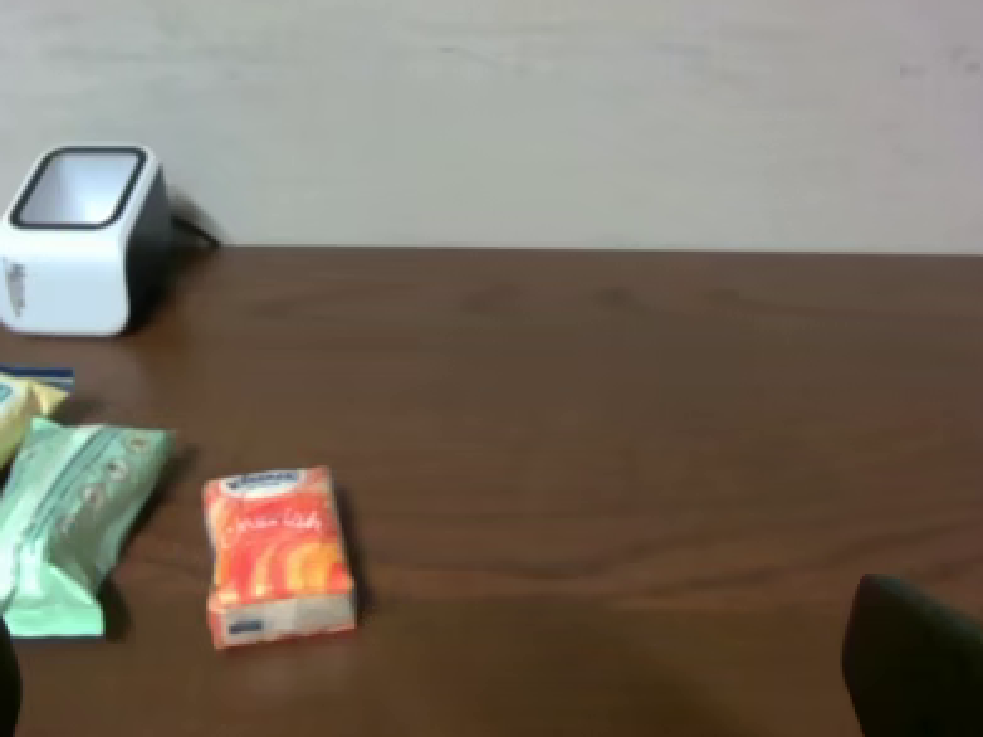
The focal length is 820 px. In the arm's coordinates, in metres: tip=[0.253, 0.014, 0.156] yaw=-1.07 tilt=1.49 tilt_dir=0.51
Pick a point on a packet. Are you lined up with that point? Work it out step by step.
Packet: at (280, 577)
Spot straight below the gripper: below the image
Error right in the image: about -0.050 m
Error up in the image: about 0.150 m
Image right, in the arm's axes = (cos(yaw), sin(yaw)) = (cos(-1.07), sin(-1.07)) = (0.480, -0.877)
Image up, in the arm's axes = (-sin(yaw), cos(yaw)) = (0.877, 0.480)
Move = error right * image right + error up * image up = -0.050 * (0.480, -0.877) + 0.150 * (0.877, 0.480) = (0.108, 0.116) m
Target = tip + move = (0.253, 0.014) + (0.108, 0.116) = (0.361, 0.130) m
Distance to move = sqrt(0.108^2 + 0.116^2) = 0.158 m
Lined up (within 0.02 m)? 0.158 >= 0.02, so no
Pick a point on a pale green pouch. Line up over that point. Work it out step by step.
Pale green pouch: at (41, 557)
Spot straight below the gripper: below the image
Error right in the image: about -0.137 m
Error up in the image: about 0.155 m
Image right, in the arm's axes = (cos(yaw), sin(yaw)) = (cos(-1.07), sin(-1.07)) = (0.480, -0.877)
Image up, in the arm's axes = (-sin(yaw), cos(yaw)) = (0.877, 0.480)
Move = error right * image right + error up * image up = -0.137 * (0.480, -0.877) + 0.155 * (0.877, 0.480) = (0.070, 0.195) m
Target = tip + move = (0.253, 0.014) + (0.070, 0.195) = (0.323, 0.209) m
Distance to move = sqrt(0.070^2 + 0.195^2) = 0.207 m
Lined up before the move (within 0.02 m)? 0.207 >= 0.02, so no
